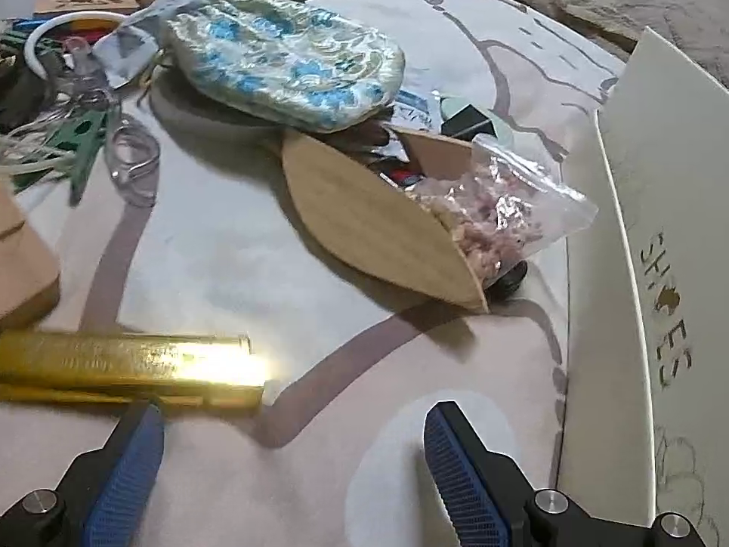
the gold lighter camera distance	11.2 cm
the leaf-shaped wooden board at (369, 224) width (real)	3.1 cm
